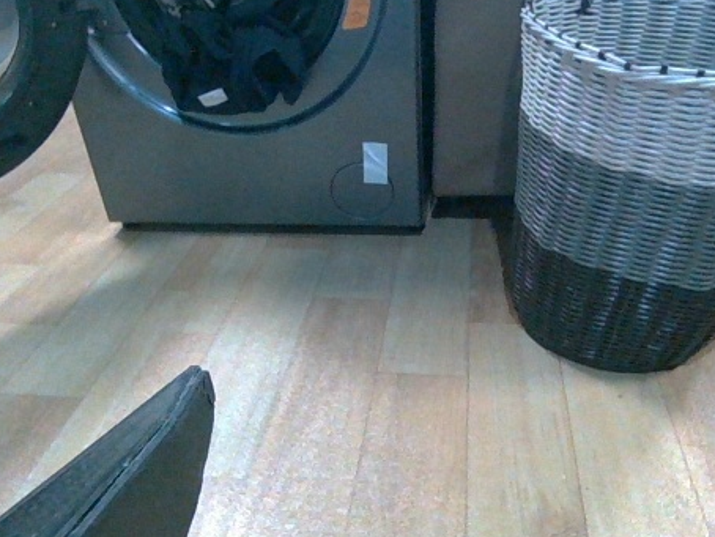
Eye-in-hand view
Could you work out the distance between the point at (687, 133) and the point at (90, 495) in cm? Number only. 69.5
Assess if the point at (687, 133) is at a larger distance from the camera than the point at (479, 380). No
Work out how far the point at (583, 481) is from the camera's viewpoint. (Unit: cm) Number only. 71.8
Does the point at (588, 448) sit beyond the 200 centimeters mark from the camera? No
What's the camera's distance to the point at (638, 99) in cm? Number only. 63.9
What is the Euclidean distance between the point at (479, 380) and the point at (588, 448) in cm? Number only. 17.2
The point at (90, 495) and the point at (304, 107): which of them is farther from the lens? point at (304, 107)
